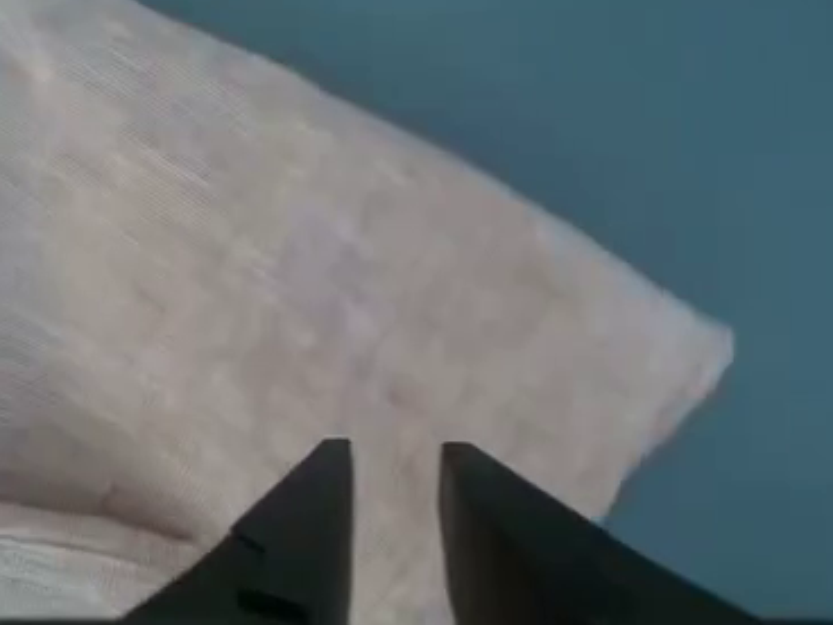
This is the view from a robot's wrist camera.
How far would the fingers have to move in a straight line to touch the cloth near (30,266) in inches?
roughly 4.0 inches

